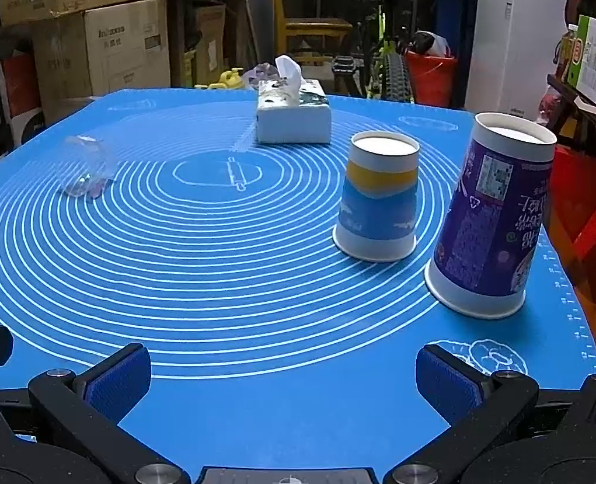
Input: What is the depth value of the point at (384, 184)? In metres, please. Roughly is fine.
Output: Close to 0.30 metres.
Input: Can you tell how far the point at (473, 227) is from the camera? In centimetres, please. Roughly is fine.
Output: Estimated at 26 centimetres.
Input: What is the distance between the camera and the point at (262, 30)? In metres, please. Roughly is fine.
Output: It's 2.21 metres away.
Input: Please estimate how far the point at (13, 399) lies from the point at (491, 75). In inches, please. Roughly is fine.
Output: It comes to 71 inches.
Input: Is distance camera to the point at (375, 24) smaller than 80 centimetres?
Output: no
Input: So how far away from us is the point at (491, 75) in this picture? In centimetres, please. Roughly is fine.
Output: That's 151 centimetres.
